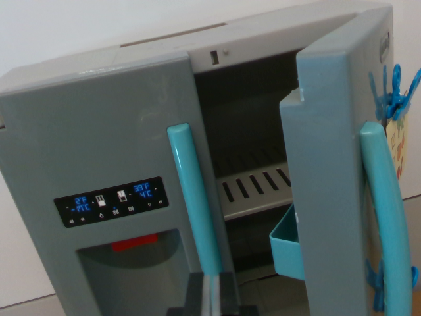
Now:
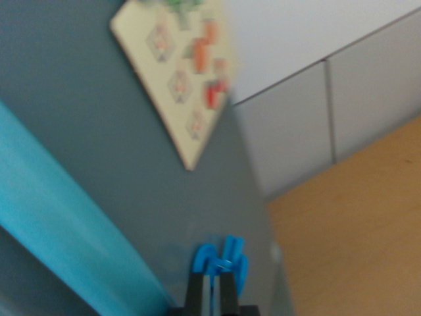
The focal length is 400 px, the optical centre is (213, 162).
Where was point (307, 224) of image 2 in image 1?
out of view
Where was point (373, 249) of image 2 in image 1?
out of view
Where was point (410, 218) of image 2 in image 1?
out of view
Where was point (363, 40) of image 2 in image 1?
out of view
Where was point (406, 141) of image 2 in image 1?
out of view
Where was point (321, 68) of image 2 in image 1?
out of view
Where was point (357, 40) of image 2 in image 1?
out of view
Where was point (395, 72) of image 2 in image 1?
out of view
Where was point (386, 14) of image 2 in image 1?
out of view
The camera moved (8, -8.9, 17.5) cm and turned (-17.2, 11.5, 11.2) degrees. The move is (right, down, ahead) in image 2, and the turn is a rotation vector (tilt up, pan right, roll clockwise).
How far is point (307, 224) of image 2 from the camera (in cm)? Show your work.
In image 1: out of view, so can't triangulate
Depth ≈ 53.2 cm
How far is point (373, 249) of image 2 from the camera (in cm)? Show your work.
In image 1: out of view, so can't triangulate
Depth ≈ 48.4 cm
